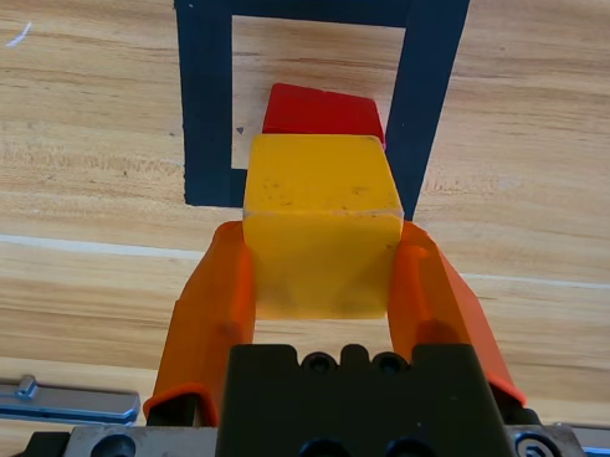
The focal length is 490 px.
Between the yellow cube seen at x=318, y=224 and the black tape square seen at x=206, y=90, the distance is 0.091m.
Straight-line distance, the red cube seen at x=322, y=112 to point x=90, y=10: 0.091m.
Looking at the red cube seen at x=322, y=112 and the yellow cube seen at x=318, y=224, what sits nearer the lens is the yellow cube.
